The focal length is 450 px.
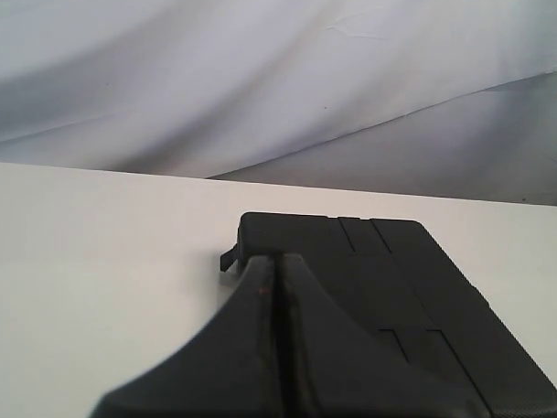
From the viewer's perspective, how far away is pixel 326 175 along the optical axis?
0.998 m

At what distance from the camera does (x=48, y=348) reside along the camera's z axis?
1.240ft

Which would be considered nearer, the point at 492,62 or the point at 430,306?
the point at 430,306

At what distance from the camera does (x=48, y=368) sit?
0.361 meters

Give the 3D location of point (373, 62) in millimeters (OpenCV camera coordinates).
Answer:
(188, -289, 882)

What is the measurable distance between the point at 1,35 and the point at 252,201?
0.582 metres

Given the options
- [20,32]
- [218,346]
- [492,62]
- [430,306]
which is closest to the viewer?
[218,346]

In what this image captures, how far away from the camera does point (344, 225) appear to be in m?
0.497

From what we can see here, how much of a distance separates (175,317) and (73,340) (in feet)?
0.282

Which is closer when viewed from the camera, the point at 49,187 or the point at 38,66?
the point at 49,187

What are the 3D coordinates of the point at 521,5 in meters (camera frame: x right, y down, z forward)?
(0.458, -0.383, 0.845)

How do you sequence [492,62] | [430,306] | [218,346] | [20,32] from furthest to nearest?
[492,62] > [20,32] > [430,306] > [218,346]

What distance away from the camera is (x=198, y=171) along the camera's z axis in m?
0.956

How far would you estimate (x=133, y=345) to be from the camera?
1.284 ft

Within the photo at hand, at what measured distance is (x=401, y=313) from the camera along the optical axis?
1.225 ft

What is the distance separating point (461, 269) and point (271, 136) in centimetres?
50.1

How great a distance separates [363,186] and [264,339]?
968mm

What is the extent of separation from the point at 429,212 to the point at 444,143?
14.12 inches

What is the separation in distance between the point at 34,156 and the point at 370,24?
719 mm

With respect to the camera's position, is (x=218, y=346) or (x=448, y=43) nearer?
(x=218, y=346)

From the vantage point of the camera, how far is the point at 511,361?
0.337 m

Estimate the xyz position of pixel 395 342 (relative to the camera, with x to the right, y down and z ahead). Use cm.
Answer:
(8.7, 9.8, 34.2)

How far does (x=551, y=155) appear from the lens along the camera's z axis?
100.9 cm
